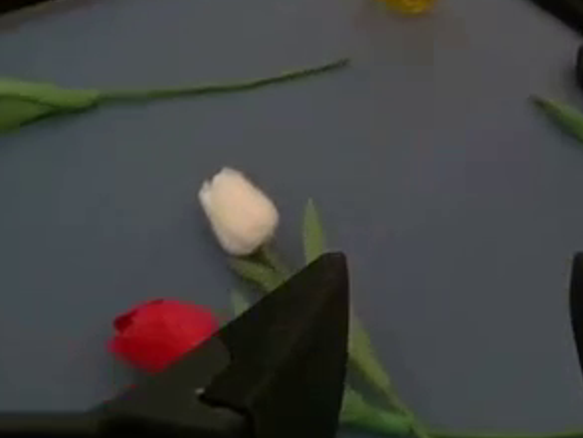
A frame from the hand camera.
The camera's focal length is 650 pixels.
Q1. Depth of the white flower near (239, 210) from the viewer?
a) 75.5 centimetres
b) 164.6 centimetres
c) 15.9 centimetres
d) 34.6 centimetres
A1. d) 34.6 centimetres

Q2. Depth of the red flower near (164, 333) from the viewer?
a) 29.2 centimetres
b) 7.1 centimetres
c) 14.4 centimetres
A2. a) 29.2 centimetres

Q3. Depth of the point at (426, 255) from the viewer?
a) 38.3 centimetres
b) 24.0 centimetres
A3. a) 38.3 centimetres

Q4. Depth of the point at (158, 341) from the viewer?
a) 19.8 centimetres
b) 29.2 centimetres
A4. b) 29.2 centimetres

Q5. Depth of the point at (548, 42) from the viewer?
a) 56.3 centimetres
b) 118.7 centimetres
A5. a) 56.3 centimetres

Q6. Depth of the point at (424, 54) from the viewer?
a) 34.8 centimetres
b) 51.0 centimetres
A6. b) 51.0 centimetres

